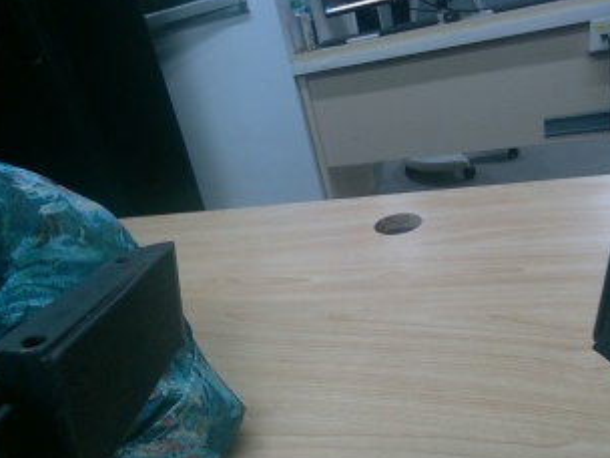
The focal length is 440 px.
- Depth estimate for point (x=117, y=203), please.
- I'd say 1.453 metres.
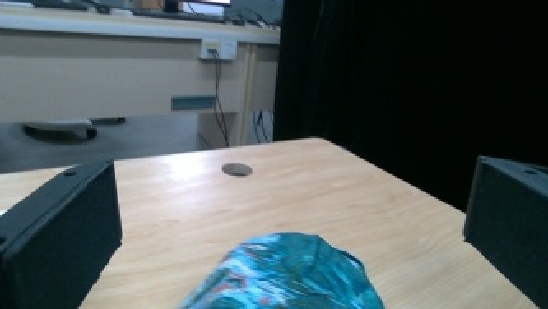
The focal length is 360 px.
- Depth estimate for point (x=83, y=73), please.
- I'd say 1.312 metres.
